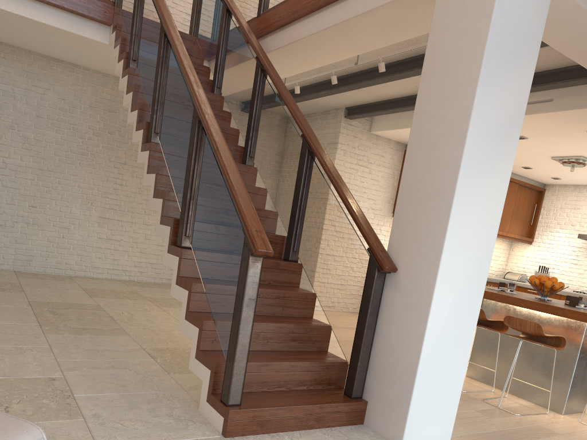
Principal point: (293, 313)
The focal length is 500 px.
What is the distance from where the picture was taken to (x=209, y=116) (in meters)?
3.24

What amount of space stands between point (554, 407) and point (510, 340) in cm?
71

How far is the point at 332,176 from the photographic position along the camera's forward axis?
3524mm

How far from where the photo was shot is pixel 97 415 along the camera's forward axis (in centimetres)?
274

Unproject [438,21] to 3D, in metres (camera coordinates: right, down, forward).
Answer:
(0.85, -1.70, 2.91)

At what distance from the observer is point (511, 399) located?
4.50 m

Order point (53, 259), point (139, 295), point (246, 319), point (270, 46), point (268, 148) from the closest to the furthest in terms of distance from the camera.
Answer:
point (246, 319)
point (268, 148)
point (270, 46)
point (139, 295)
point (53, 259)

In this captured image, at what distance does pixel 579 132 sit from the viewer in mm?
5792

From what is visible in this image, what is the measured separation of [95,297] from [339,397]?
3.92 m

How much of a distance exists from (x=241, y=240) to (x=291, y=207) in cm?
135

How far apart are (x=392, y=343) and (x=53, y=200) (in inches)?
227

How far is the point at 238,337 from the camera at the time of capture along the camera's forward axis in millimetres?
2688

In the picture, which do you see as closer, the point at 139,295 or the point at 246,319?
the point at 246,319

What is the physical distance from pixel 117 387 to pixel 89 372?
0.34m

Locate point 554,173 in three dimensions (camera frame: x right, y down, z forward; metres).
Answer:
(4.38, -2.34, 8.41)

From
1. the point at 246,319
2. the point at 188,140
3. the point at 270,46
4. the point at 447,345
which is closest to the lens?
the point at 246,319

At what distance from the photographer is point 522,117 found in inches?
114

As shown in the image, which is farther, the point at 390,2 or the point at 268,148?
the point at 268,148

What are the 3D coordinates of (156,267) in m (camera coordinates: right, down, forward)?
(-2.16, -0.72, 7.91)

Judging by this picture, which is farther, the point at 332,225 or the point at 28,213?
the point at 28,213

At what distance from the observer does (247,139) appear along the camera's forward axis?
464cm

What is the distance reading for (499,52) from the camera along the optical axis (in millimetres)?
2686

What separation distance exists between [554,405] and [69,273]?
6381mm
